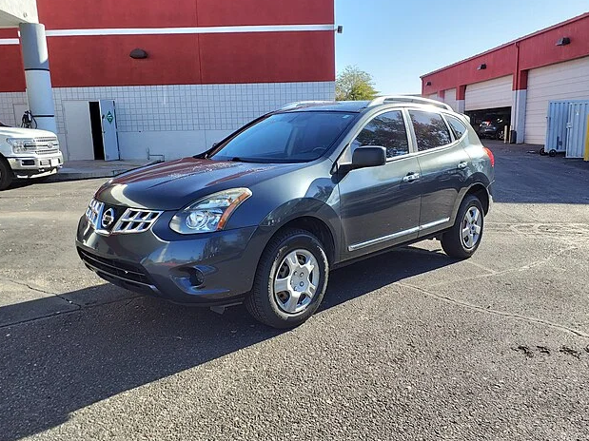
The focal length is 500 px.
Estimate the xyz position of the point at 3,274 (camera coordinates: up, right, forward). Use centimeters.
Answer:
(-58, -314, 544)

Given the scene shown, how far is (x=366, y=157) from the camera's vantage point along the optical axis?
4181 mm

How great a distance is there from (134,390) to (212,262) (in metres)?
0.94

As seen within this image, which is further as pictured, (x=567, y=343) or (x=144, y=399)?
(x=567, y=343)

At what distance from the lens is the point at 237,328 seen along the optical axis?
13.2 ft

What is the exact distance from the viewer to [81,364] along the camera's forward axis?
11.3 feet

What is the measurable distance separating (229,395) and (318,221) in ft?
5.33

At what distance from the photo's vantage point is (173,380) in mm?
3253

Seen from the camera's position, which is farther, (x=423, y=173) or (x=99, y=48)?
(x=99, y=48)

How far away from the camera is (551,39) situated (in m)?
24.2

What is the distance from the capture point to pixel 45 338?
3.86 m

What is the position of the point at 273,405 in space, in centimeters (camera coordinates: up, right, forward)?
(-110, -12, 298)

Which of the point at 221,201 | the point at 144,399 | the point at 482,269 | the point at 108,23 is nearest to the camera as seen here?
the point at 144,399

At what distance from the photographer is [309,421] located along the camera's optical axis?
2.81 meters

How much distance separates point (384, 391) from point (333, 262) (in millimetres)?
1420

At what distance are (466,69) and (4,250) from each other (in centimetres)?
3572

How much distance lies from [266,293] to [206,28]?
1680 cm

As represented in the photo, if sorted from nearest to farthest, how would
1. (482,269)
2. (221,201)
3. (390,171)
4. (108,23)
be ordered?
(221,201)
(390,171)
(482,269)
(108,23)

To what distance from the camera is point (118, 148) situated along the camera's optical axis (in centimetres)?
1900

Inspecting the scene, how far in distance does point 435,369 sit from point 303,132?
255 centimetres

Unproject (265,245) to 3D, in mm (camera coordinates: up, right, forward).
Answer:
(-186, -218, 3708)

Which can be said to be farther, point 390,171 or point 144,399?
point 390,171

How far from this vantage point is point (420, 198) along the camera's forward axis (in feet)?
16.6
